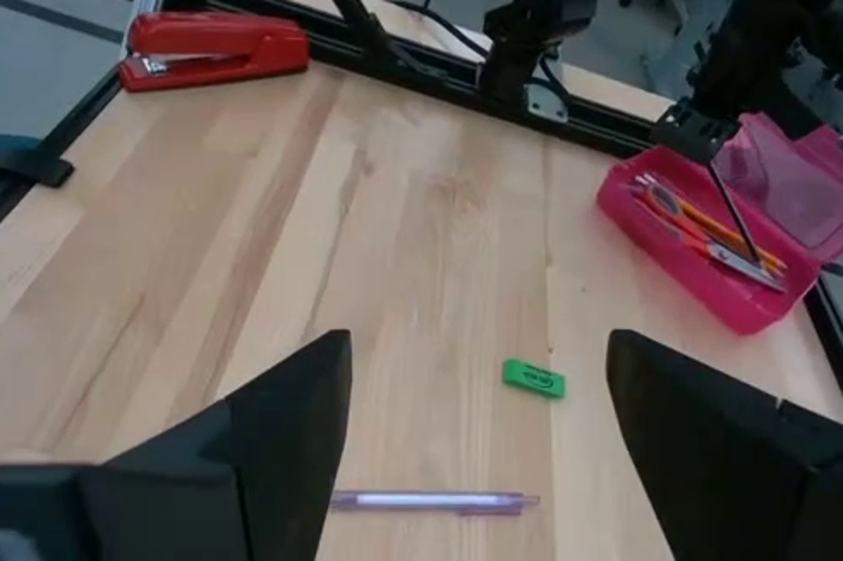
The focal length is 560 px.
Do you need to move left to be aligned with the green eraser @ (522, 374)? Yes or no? no
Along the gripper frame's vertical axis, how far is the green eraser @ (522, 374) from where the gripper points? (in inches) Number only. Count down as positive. 7.0
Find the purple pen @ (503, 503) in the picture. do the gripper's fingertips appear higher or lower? higher
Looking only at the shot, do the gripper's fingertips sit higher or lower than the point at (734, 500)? higher
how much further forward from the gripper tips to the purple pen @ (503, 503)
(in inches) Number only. 7.2
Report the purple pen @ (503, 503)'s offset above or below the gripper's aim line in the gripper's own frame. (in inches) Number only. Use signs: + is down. 8.7
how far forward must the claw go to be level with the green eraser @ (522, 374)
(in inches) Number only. 10.5
